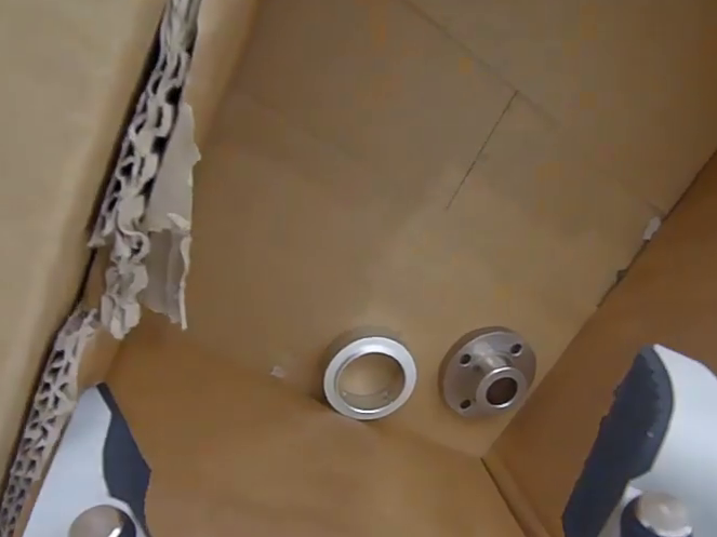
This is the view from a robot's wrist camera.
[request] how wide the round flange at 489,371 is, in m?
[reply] 0.056 m
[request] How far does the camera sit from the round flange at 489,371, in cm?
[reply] 28.2 cm
